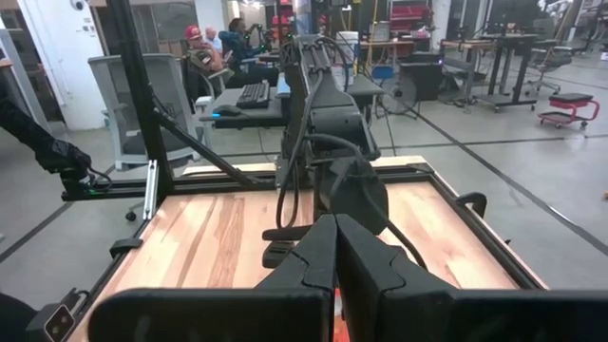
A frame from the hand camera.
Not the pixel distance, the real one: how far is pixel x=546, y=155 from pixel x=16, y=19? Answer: 571.9 centimetres
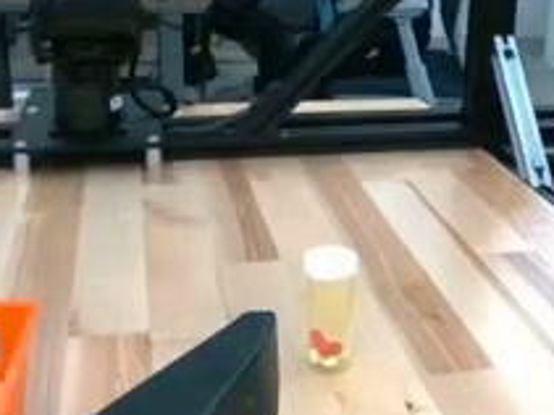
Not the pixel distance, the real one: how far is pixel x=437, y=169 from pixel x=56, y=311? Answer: 37.0 centimetres
